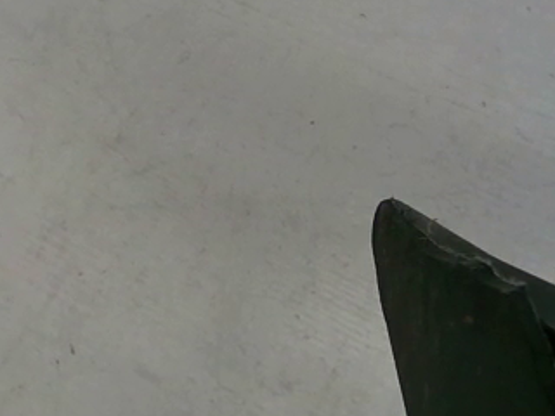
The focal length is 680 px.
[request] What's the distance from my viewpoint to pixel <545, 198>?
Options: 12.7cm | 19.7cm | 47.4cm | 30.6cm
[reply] 30.6cm
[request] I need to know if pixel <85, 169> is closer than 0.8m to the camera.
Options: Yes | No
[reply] Yes
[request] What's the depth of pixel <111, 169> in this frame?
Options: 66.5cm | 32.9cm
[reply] 32.9cm
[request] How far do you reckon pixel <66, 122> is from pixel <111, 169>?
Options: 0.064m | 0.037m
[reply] 0.037m
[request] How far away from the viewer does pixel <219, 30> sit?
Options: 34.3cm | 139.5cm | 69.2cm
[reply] 34.3cm
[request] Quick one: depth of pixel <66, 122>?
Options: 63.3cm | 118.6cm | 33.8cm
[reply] 33.8cm
